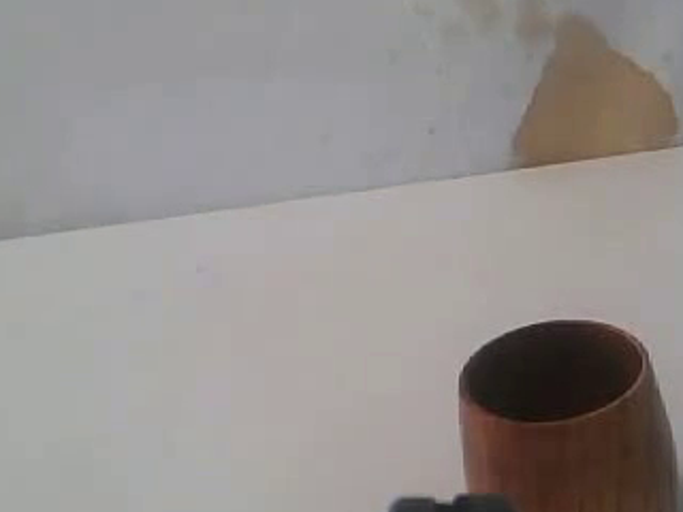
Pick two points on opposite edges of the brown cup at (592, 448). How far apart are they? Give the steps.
Real size ≈ 6.9 cm
Endpoints: (466, 480), (669, 429)
Size in the image = √((669 - 466)² + (480 - 429)²) = 209 px
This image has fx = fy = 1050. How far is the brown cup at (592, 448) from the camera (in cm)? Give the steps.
Depth = focal length · real size / size in the image = 1050 · 6.9 / 209 = 34.7 cm
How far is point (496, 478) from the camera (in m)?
0.336
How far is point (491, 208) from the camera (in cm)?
66.9
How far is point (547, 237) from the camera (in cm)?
61.5
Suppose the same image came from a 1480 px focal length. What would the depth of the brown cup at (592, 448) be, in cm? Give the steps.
Depth = focal length · real size / size in the image = 1480 · 6.9 / 209 = 48.9 cm
